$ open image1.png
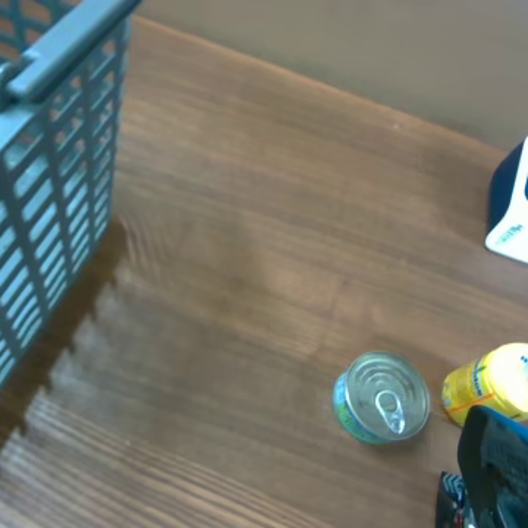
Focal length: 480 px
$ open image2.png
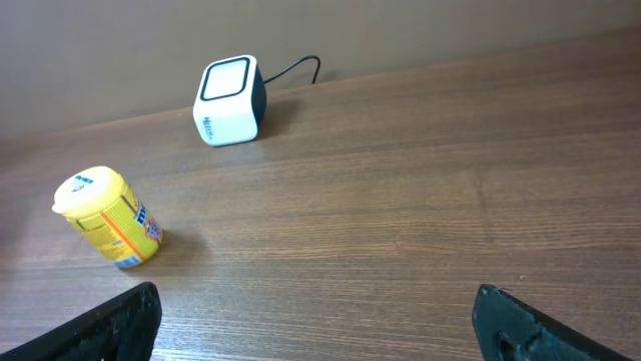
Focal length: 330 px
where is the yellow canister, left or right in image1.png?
right
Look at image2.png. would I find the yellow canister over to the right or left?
left
